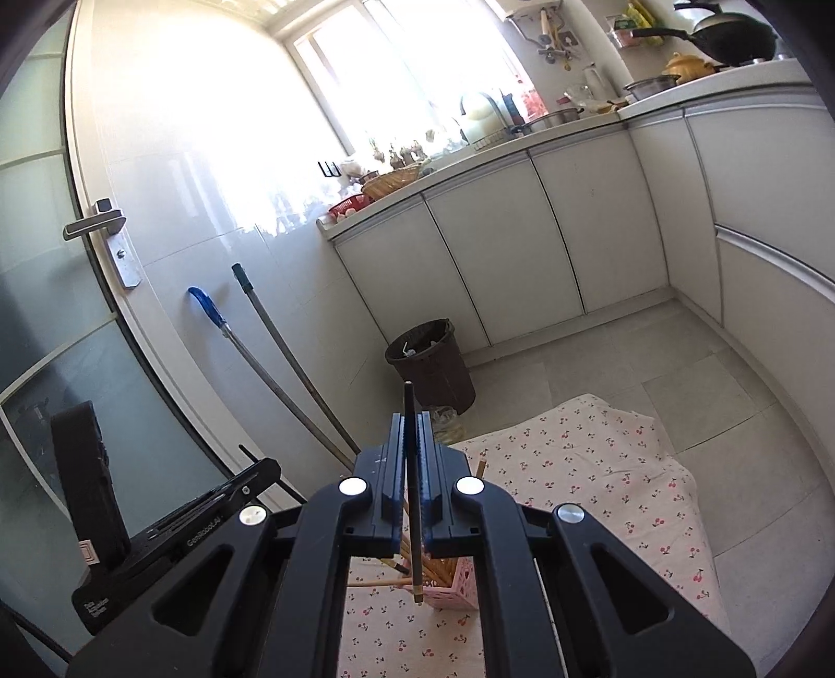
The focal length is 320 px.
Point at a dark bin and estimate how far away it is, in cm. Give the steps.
Pixel: (439, 373)
Endpoints: (404, 381), (463, 361)
Span in pixels = √((463 − 404)² + (381 − 361)²) = 62 px
Actual span ≈ 21.6 cm
Depth = focal length × actual span ÷ span in pixels = 320 × 21.6 ÷ 62 = 111.5 cm
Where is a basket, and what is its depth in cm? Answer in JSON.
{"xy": [381, 186], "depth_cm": 115.2}
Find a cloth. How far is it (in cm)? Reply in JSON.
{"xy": [593, 455], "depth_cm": 42.6}
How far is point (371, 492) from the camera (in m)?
0.076
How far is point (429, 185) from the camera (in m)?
1.017
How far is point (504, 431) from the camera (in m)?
0.597
